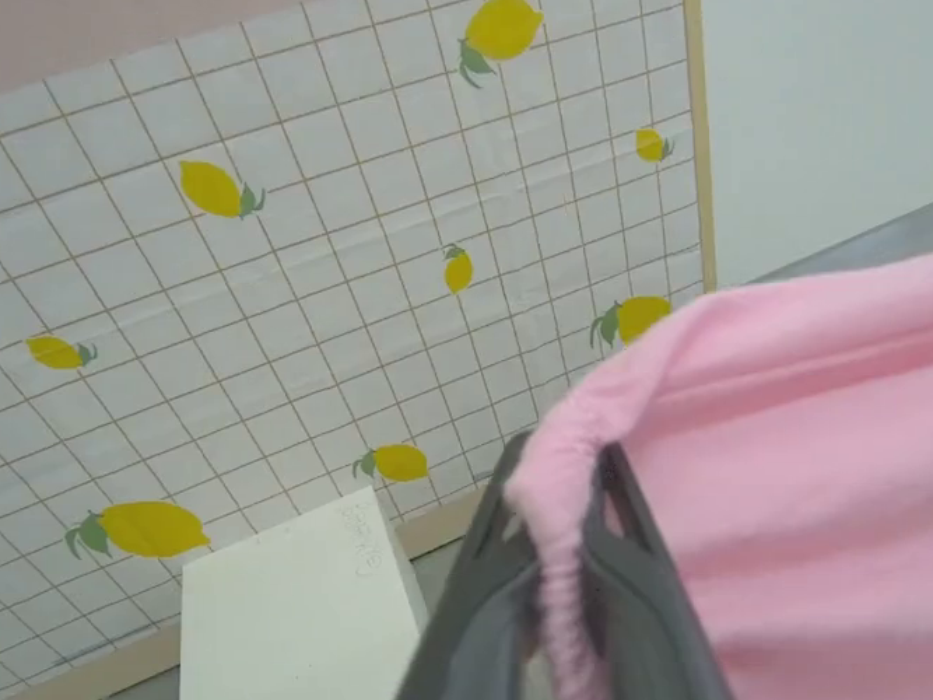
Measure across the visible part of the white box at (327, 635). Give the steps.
Real size ≈ 23.8 cm
Endpoints: (179, 697), (422, 596)
Size in pixels = √((422 − 179)² + (697 − 596)²) = 263 px
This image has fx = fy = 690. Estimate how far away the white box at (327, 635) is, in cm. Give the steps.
Distance from the camera = focal length × real size / size in pixels = 690 × 23.8 / 263 = 62.4 cm
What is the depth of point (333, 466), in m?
0.757
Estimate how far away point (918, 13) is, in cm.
95.8
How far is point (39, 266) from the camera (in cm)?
54.7
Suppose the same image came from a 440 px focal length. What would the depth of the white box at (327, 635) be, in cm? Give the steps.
Distance from the camera = focal length × real size / size in pixels = 440 × 23.8 / 263 = 39.8 cm
